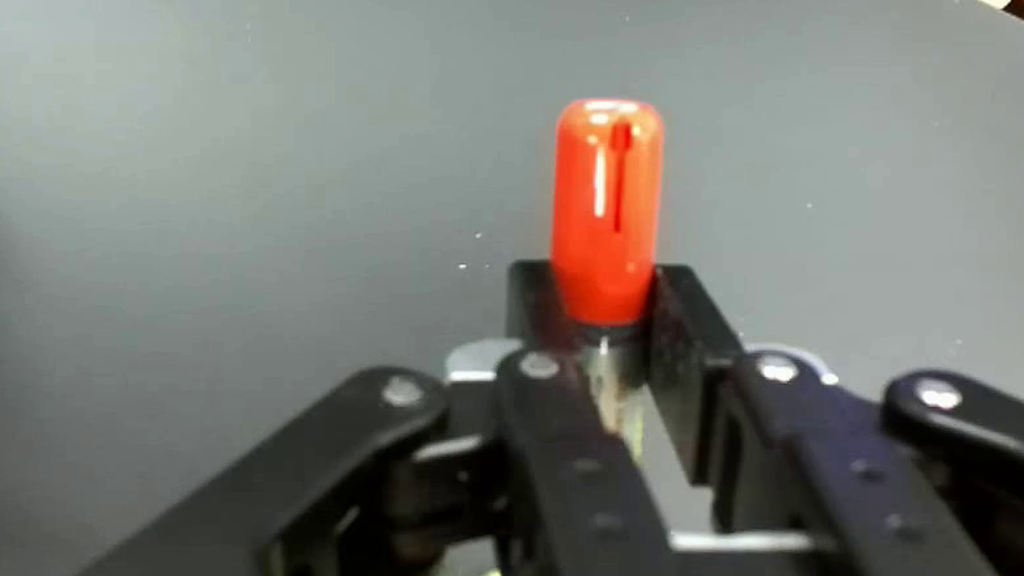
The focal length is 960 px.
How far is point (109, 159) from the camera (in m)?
0.339
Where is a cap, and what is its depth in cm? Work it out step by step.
Location: (607, 208)
Endpoints: (600, 327), (611, 100)
Apparent size = √((611 - 600)² + (327 - 100)²) = 227 px
Real size ≈ 3.8 cm
Distance from the camera = focal length · real size / apparent size = 960 · 3.8 / 227 = 16.1 cm
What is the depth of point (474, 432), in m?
0.121
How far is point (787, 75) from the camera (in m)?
0.373
